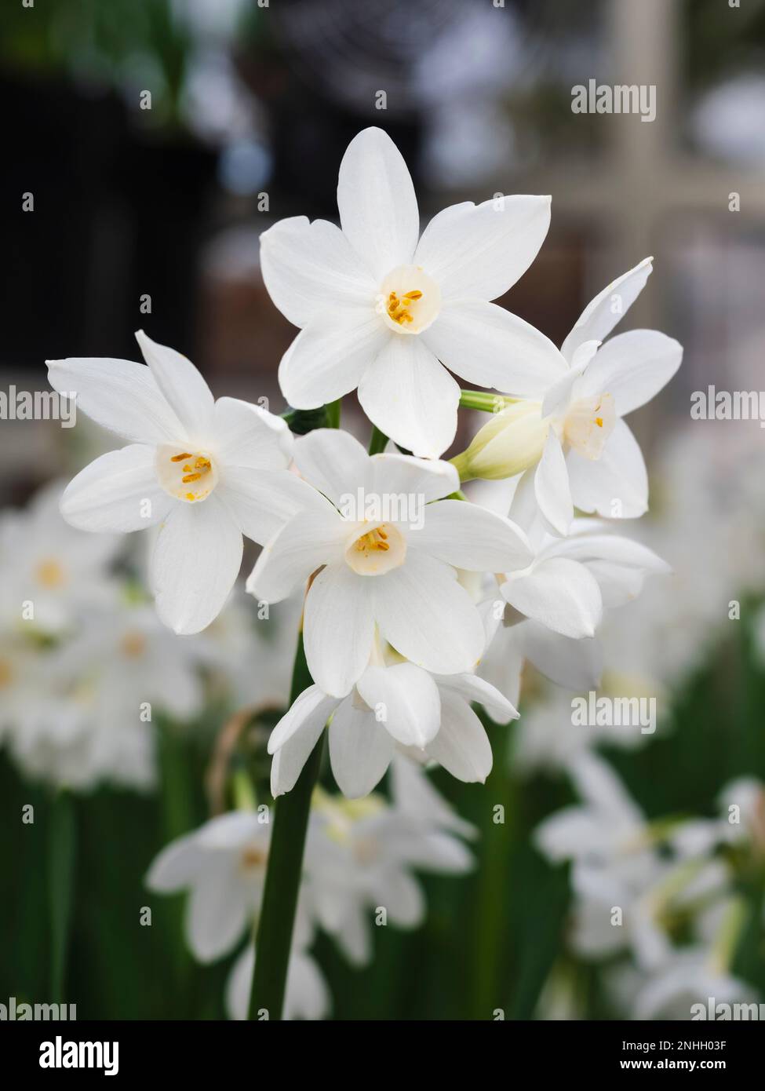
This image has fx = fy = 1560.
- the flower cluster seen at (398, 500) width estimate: 81 mm
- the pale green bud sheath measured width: 8 mm
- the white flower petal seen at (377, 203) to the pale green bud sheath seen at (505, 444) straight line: 34 mm
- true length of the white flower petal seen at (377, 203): 18 mm
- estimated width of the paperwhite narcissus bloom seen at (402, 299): 33 mm
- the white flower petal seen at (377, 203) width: 10 mm
